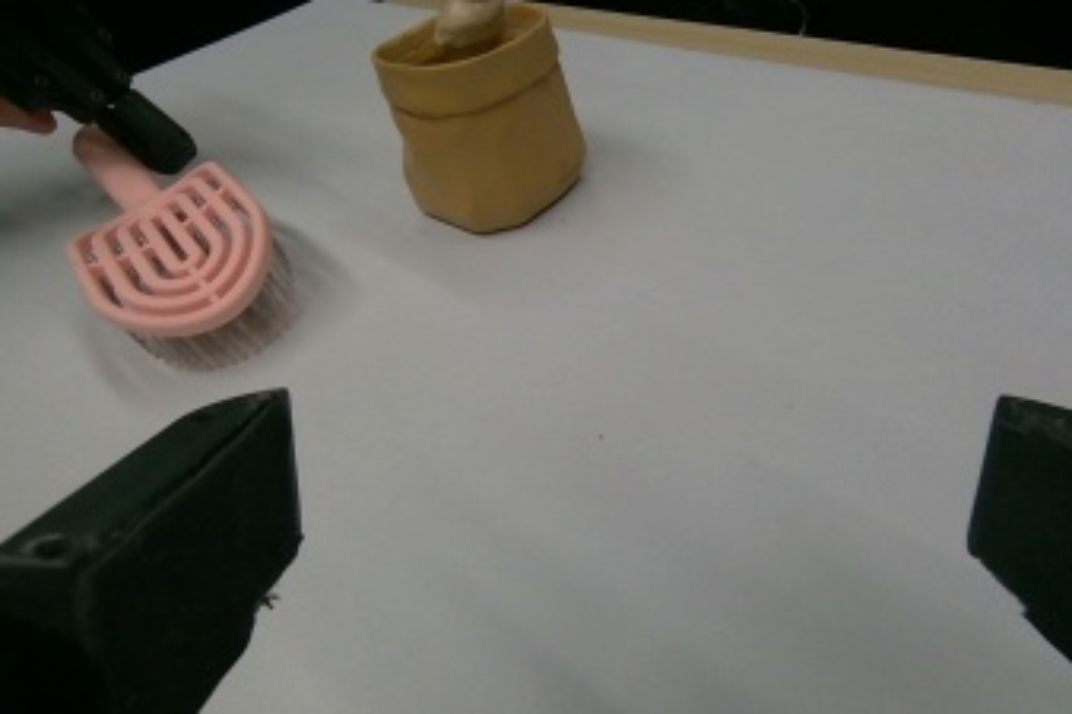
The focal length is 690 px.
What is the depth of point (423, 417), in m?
0.236
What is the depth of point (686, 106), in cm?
38.2
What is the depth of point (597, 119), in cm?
38.5
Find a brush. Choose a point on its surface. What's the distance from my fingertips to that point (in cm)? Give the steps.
Where the fingertips would meet: pixel (618, 398), depth ≈ 11.2 cm
Brush: pixel (179, 255), depth ≈ 28.1 cm
Forward = object depth − fingertip depth = 28.1 − 11.2 = 16.9 cm
Right of the fingertips ≈ -16.6 cm
Down from the fingertips ≈ -4.9 cm
Total distance = √(forward² + right² + down²) = √(16.9² + (-16.6)² + (-4.9)²) = 24.2 cm
